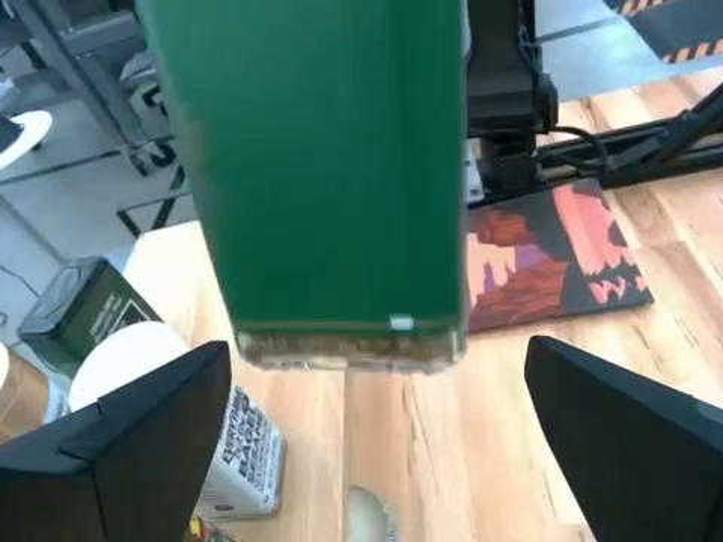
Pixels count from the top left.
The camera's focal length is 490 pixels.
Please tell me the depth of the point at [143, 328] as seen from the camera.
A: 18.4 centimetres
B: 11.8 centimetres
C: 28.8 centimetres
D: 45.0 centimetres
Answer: A: 18.4 centimetres
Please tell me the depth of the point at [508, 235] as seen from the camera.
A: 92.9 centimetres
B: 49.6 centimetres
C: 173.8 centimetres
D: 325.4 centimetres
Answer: B: 49.6 centimetres
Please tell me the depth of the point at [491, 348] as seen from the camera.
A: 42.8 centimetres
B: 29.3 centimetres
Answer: A: 42.8 centimetres
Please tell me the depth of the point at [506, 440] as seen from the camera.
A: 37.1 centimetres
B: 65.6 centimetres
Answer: A: 37.1 centimetres
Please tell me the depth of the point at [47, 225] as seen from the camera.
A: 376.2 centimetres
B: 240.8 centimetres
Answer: B: 240.8 centimetres
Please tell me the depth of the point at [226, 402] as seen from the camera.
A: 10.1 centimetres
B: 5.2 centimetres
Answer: A: 10.1 centimetres
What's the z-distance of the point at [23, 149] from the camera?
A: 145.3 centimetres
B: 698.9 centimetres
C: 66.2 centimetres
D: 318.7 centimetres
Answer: A: 145.3 centimetres
